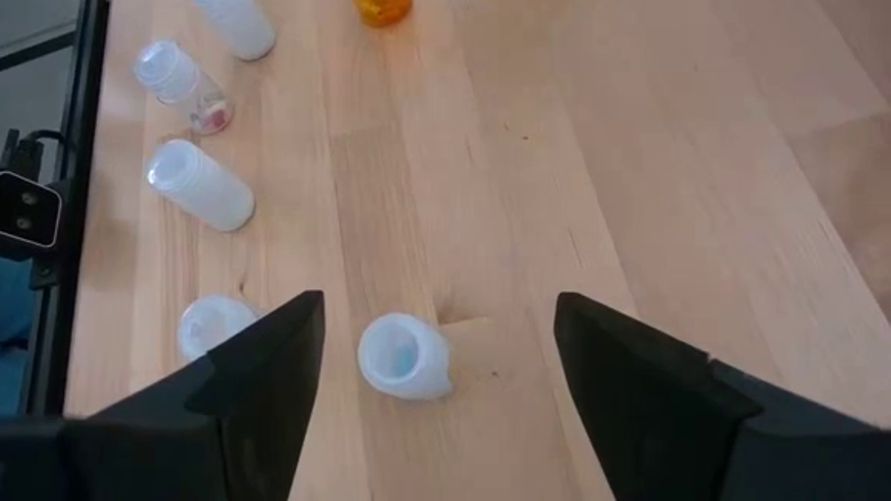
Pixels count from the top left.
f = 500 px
If the frame stays fixed, which way must the picture move to put the vial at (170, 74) in the centre, left or right?
right
To slide the vial away from the centre of the photo, which side of it should I push, right or left?
right
